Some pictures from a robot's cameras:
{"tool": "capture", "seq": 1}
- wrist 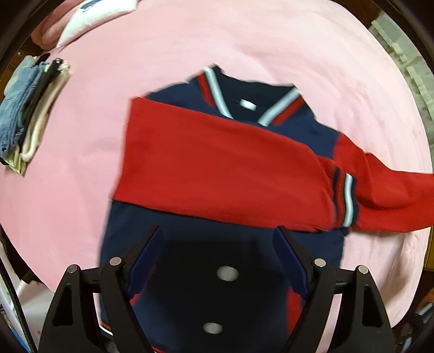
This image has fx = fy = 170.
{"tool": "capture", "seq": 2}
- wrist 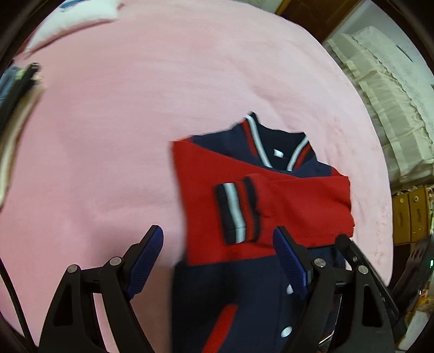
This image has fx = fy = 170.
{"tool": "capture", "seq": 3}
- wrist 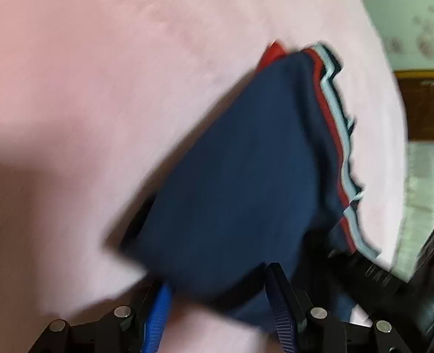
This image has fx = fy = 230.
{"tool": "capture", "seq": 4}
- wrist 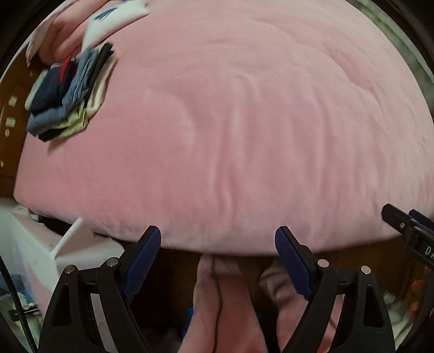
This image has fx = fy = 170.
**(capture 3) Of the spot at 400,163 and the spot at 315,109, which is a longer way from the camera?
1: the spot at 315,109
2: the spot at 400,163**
2

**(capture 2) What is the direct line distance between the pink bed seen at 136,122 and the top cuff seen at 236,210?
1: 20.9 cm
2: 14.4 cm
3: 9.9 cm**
2

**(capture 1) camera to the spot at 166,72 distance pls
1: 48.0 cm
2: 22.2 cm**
2

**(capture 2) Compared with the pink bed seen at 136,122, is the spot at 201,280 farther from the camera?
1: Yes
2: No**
2

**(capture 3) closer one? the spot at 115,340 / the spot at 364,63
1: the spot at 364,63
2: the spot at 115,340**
2

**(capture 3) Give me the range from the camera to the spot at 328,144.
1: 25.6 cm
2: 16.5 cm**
2

